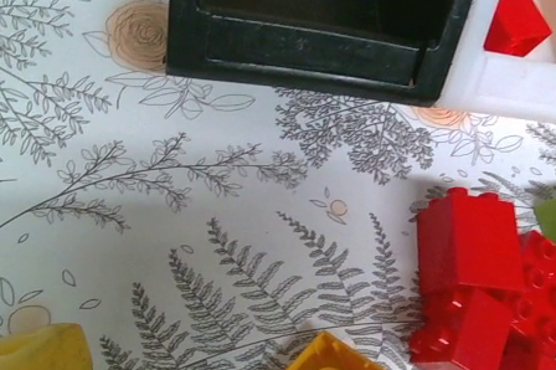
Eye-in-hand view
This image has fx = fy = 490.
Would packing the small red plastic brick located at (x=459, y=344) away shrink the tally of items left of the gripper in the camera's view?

no

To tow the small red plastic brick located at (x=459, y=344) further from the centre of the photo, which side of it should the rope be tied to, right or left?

right

